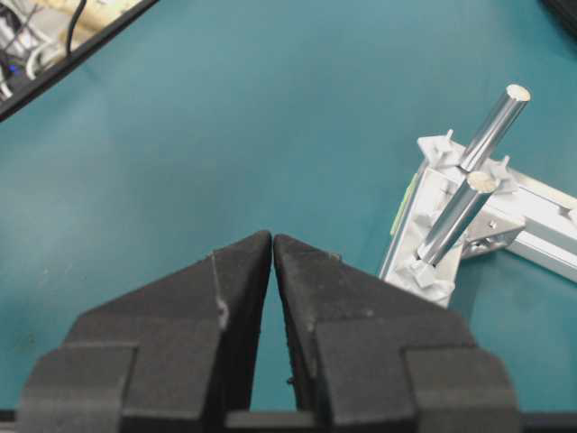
[request] how far away is the spot at (266, 44) from the camera in this shot
In m, please. Round it.
[reply] 0.41 meters
[request] Compute the norm of the vector from the spot at (142, 149) to the spot at (130, 34). In m, please. Round it.
[reply] 0.11 meters
[request] Check whether the spot at (25, 120) lies at a greater depth than the spot at (533, 29).
[reply] no
[request] For this image, determine the depth of the spot at (67, 89). In m, please. Round it.
[reply] 0.33 meters
[request] What's the z-distance of the spot at (130, 34) from the camera in m? Round it.
[reply] 0.38 meters
[request] The spot at (142, 149) — depth in m? Round it.
[reply] 0.32 meters
[request] At what distance from the camera does the spot at (211, 217) appear in m? Round it.
[reply] 0.30 meters
